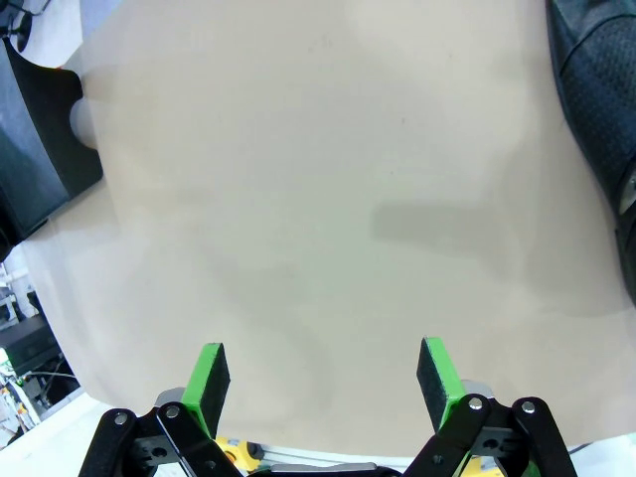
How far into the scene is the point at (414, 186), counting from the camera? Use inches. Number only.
10.2

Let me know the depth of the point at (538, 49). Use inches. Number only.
7.4

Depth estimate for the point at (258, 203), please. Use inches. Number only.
12.5

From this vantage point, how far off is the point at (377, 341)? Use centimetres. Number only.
31.3

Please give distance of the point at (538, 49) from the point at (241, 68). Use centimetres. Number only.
23.8

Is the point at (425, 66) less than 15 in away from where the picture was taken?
yes

